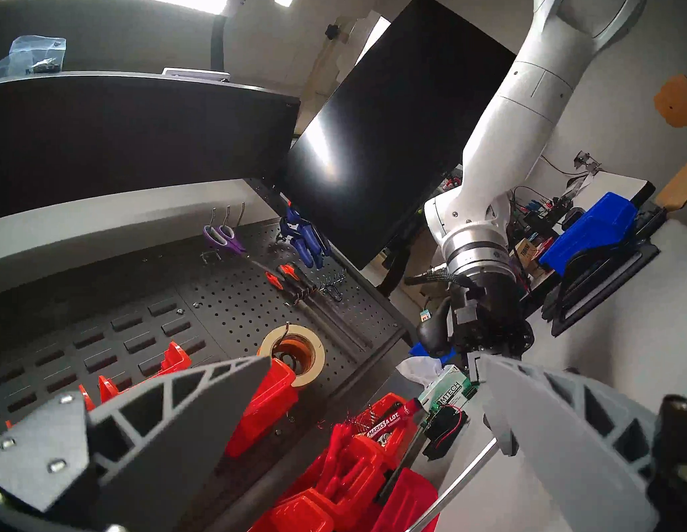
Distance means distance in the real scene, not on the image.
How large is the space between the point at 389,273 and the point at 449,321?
0.61 meters

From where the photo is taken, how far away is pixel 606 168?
182.8 cm

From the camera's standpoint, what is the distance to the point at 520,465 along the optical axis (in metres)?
0.33

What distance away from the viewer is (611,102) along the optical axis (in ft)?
5.70

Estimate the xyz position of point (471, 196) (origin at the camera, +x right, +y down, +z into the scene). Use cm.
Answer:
(15.7, -8.7, 38.4)

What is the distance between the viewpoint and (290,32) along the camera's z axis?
82.28 inches

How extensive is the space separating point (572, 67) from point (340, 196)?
57.8 centimetres

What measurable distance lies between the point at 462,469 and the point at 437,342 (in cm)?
25.0

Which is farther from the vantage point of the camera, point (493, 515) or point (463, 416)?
point (463, 416)

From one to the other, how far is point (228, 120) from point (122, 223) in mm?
404

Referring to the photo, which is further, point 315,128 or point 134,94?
point 315,128

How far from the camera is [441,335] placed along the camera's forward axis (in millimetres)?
338

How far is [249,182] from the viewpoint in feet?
3.65

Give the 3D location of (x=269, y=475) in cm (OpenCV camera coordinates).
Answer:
(-12.8, 34.9, 51.0)

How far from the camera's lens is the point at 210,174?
91.3 centimetres

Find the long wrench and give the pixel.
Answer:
[446, 498]

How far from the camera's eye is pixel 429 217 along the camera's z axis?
432mm

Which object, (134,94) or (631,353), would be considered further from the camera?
(134,94)
